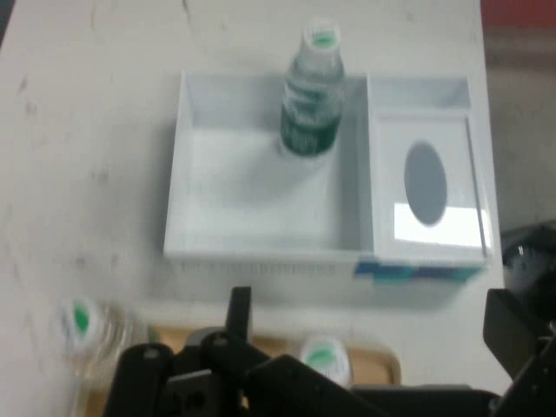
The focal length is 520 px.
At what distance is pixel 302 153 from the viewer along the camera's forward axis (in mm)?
561

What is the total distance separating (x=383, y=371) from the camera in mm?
504

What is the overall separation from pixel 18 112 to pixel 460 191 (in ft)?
1.612

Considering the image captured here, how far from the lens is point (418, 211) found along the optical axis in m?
0.509

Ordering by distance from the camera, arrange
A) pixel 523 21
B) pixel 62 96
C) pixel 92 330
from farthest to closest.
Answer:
1. pixel 523 21
2. pixel 62 96
3. pixel 92 330

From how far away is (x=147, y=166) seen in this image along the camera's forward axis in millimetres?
583

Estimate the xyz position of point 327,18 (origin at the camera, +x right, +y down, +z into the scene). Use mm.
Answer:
(60, -235, 656)

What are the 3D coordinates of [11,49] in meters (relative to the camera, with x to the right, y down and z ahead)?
(-0.319, -0.189, 0.635)

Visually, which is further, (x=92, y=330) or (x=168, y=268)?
(x=168, y=268)

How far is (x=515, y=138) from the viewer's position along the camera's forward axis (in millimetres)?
1232

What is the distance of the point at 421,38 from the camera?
64.8 centimetres

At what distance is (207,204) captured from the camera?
1.855ft

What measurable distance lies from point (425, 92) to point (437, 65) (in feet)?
0.252

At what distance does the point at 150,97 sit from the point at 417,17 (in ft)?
1.121

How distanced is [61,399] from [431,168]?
0.416 metres

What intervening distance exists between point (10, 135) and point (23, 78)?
7.6cm

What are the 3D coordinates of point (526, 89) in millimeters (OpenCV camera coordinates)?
(595, -284, 1277)

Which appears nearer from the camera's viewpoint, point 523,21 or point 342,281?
point 342,281

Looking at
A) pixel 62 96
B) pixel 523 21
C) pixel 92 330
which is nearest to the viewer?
pixel 92 330

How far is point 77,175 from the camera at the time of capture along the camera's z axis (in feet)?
1.894

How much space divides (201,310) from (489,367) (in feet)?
0.934

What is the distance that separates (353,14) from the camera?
0.659 m

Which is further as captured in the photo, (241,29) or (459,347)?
(241,29)
